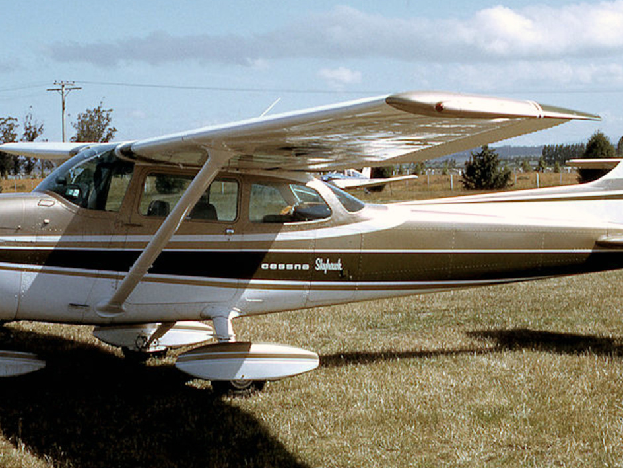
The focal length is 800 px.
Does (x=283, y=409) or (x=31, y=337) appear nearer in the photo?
(x=283, y=409)

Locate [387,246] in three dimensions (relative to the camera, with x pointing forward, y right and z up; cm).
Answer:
(852, 80, -13)

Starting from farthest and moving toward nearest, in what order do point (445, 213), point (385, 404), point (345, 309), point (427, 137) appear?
point (345, 309), point (445, 213), point (385, 404), point (427, 137)

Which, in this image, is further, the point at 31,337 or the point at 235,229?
the point at 31,337

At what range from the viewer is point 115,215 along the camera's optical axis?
748 cm

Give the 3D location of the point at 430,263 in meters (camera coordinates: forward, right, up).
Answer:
(8.67, 1.29, -0.32)

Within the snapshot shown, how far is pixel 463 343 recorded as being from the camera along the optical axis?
9.78 meters

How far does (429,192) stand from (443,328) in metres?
35.6

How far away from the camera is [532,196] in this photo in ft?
30.5

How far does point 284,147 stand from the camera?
7.06 metres

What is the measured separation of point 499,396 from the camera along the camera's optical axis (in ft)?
24.3

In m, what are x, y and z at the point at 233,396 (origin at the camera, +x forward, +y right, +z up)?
(7.72, -0.75, -1.56)

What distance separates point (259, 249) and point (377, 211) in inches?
57.1

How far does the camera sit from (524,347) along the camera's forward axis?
373 inches

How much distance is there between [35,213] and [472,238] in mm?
4496

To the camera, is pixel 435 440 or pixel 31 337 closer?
pixel 435 440

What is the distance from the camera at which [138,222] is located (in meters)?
7.51

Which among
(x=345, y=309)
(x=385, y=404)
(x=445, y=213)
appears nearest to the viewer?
(x=385, y=404)

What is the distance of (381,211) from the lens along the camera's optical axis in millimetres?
8686

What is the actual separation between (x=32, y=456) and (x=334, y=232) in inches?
144

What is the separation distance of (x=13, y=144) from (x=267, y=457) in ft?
24.7

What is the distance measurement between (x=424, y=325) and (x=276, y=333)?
2084mm

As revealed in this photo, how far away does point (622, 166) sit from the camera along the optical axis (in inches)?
367
